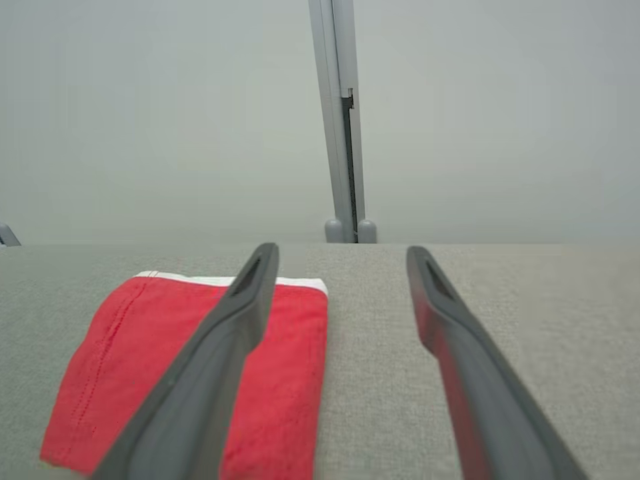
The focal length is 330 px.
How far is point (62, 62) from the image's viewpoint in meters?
0.639

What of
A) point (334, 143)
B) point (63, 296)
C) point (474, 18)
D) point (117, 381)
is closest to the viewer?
point (117, 381)

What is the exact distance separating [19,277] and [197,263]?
23.6 cm

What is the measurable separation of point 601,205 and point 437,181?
0.296 metres

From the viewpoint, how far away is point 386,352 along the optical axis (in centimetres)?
24.4

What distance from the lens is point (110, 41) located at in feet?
1.951

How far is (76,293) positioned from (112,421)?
245 millimetres

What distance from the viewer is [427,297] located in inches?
3.21

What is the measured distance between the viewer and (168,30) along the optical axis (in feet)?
1.841

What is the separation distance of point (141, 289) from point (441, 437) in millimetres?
230

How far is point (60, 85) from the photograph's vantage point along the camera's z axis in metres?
0.668

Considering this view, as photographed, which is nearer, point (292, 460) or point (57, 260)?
point (292, 460)

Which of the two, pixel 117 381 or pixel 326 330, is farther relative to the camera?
pixel 326 330

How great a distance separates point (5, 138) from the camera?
2.538 ft

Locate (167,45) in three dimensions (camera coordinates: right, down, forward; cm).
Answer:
(-26.5, -33.9, 57.5)

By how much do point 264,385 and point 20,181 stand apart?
0.986 metres

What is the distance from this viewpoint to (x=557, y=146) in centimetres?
50.6

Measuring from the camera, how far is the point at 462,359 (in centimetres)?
6.6

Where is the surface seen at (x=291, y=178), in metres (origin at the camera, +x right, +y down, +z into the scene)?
(-0.056, -0.124, 0.657)

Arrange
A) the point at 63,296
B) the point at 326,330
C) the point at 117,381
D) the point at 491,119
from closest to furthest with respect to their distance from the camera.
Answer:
the point at 117,381
the point at 326,330
the point at 63,296
the point at 491,119

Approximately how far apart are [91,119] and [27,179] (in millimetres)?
301

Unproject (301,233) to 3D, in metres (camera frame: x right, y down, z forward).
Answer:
(-0.041, -0.015, 0.725)
